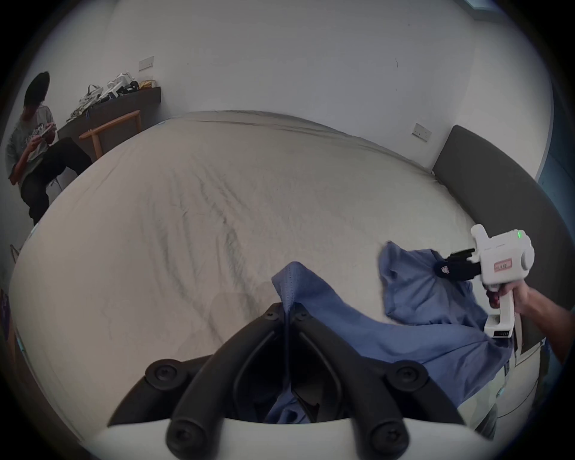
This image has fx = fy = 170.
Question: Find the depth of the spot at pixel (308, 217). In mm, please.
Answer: Approximately 316 mm

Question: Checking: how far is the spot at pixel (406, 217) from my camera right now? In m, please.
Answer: Approximately 0.40 m

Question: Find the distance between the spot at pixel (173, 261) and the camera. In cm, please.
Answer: Approximately 20 cm

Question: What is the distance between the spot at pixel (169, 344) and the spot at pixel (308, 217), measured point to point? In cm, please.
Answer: Approximately 29 cm

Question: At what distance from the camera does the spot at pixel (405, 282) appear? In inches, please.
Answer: Approximately 10 in

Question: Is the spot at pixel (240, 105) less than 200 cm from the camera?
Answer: Yes

